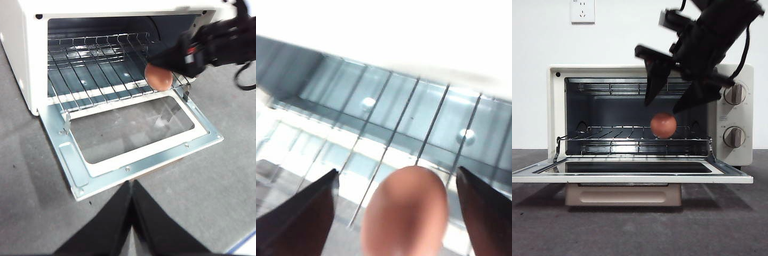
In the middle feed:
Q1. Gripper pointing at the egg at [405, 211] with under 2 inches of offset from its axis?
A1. Yes

